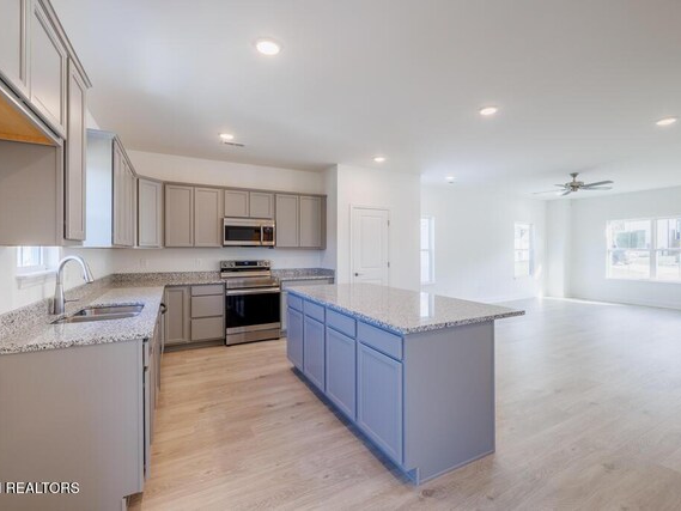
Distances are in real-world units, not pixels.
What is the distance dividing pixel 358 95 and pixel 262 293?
2.91 m

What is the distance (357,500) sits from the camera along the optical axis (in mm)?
1775

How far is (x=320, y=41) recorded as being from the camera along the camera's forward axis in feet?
7.07

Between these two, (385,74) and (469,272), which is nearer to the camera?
(385,74)

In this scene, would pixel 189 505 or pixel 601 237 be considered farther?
pixel 601 237

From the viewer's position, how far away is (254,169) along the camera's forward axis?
531cm

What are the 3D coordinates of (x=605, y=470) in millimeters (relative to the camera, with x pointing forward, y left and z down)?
(1951, -1587, 1291)

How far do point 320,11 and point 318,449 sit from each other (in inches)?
106

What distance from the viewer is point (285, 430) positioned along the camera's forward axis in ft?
8.12

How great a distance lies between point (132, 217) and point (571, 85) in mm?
4365

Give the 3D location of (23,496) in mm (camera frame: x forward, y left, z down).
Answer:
(1530, 1399, 1063)

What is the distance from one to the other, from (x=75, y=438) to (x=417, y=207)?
17.6 feet

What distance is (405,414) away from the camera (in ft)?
6.05

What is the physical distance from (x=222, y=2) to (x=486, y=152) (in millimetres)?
3795

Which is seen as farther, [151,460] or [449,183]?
[449,183]

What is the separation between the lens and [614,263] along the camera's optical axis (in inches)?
316

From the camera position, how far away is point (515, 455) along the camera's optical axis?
2112 millimetres

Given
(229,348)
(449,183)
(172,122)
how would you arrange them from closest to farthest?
(172,122) → (229,348) → (449,183)

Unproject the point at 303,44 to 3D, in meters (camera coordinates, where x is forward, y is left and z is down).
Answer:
(2.20, 0.24, -1.38)

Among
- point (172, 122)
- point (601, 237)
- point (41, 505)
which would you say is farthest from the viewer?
point (601, 237)

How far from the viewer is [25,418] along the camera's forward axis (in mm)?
1539

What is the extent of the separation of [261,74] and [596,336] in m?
5.56

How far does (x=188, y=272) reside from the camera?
491cm
